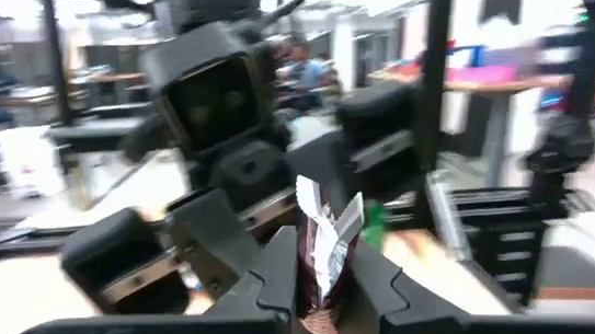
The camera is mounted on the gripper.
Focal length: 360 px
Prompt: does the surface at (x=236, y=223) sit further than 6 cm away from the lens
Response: Yes

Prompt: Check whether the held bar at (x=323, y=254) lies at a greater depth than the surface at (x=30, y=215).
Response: No

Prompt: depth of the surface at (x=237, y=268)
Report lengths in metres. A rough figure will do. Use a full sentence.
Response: From where the picture was taken, the surface at (x=237, y=268) is about 0.14 m away.

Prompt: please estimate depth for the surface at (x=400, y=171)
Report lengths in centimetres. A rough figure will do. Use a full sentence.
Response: From the viewpoint of this photo, the surface at (x=400, y=171) is 21 cm away.

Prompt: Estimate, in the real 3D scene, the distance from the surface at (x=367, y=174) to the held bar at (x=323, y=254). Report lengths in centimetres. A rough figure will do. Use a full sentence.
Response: The real-world distance between the surface at (x=367, y=174) and the held bar at (x=323, y=254) is approximately 13 cm.

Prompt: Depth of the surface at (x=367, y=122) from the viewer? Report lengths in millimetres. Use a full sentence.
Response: Measured from the camera, the surface at (x=367, y=122) is 189 mm away.

